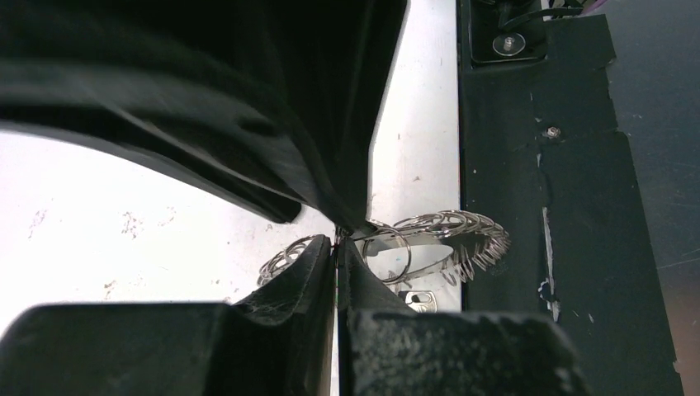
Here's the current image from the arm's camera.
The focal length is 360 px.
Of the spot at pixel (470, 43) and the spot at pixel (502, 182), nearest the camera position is the spot at pixel (502, 182).
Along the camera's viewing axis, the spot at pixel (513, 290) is 27.6 cm out.
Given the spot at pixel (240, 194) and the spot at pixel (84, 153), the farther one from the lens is the spot at pixel (84, 153).
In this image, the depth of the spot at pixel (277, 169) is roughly 8.1 cm.
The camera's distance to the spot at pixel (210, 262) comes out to 35.1 cm.
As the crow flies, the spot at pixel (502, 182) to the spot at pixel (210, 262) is 28.3 cm.
